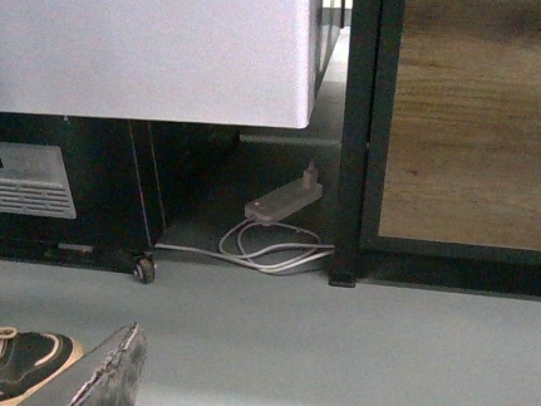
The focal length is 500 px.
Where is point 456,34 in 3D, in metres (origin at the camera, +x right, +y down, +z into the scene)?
(0.270, -0.243, 0.726)

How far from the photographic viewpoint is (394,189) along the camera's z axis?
0.844m

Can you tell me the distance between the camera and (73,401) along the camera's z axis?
0.241 ft

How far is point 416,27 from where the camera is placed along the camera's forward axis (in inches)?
28.81

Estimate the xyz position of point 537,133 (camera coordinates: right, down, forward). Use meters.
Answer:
(0.417, -0.108, 0.762)

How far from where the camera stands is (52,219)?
1.019m

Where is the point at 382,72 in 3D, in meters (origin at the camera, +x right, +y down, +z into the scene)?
(0.170, -0.197, 0.763)

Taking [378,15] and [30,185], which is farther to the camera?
[30,185]

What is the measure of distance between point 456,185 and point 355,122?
199mm

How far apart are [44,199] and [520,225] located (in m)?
0.885

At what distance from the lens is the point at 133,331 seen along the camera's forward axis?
0.096 meters

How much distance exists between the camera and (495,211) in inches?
32.67

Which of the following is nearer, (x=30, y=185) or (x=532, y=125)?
(x=532, y=125)

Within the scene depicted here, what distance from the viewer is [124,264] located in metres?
0.986

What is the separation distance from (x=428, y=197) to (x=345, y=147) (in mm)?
166

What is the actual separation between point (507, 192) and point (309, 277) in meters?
0.388

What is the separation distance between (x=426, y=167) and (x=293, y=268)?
1.082ft

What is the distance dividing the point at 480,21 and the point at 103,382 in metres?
0.768

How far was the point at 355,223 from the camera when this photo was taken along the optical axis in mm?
890

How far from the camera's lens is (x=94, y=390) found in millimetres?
78
